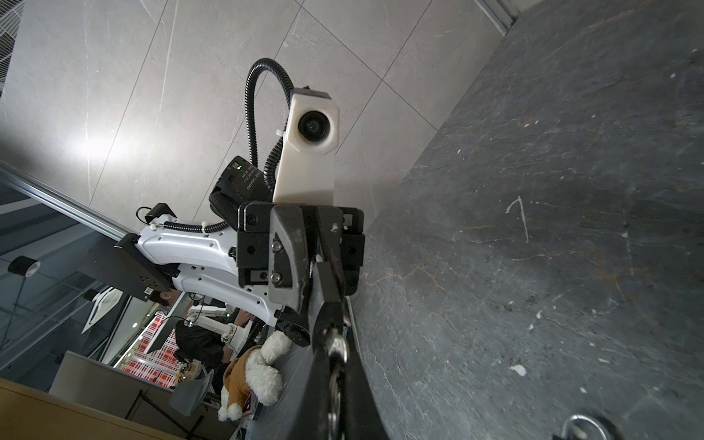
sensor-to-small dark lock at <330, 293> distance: 10.8 centimetres
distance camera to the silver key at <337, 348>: 8.8 centimetres
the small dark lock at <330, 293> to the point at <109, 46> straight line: 82.8 centimetres
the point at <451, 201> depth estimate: 43.5 centimetres
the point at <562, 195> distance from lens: 27.2 centimetres
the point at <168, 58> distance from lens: 60.1 centimetres
